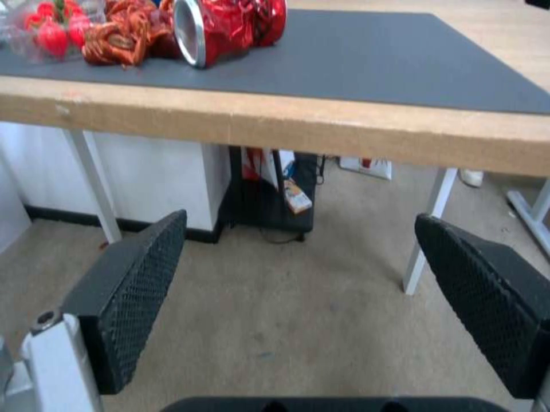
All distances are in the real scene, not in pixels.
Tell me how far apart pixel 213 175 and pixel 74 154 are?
495 mm

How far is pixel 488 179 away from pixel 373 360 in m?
1.234

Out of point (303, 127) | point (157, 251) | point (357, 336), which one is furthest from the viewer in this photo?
point (357, 336)

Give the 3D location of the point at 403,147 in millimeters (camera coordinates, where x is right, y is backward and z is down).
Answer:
(92, -199, -32)

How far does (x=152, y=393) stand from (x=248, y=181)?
0.798 metres

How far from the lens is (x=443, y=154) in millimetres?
196

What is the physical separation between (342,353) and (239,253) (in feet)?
1.660

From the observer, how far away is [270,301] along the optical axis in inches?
40.29

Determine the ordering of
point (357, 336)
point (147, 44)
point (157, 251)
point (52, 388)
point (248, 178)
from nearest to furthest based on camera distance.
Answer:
point (52, 388) → point (157, 251) → point (147, 44) → point (357, 336) → point (248, 178)

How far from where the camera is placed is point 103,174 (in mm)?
1145

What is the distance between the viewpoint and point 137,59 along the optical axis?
0.290m

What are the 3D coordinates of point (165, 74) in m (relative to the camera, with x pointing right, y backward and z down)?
(-0.110, -0.276, -0.099)

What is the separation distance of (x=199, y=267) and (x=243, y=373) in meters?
0.399

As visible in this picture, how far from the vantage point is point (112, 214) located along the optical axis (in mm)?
1173

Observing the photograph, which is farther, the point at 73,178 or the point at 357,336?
the point at 73,178

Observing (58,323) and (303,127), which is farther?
(303,127)

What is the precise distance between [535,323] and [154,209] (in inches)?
49.75

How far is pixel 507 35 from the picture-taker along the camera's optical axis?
0.380 meters

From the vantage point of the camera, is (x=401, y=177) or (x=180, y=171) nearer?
(x=180, y=171)

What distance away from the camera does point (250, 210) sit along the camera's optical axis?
49.03 inches

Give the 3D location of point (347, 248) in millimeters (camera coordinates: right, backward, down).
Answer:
(310, -1211, 133)

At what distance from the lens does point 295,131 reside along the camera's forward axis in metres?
0.211

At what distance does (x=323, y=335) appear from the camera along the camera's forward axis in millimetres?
939
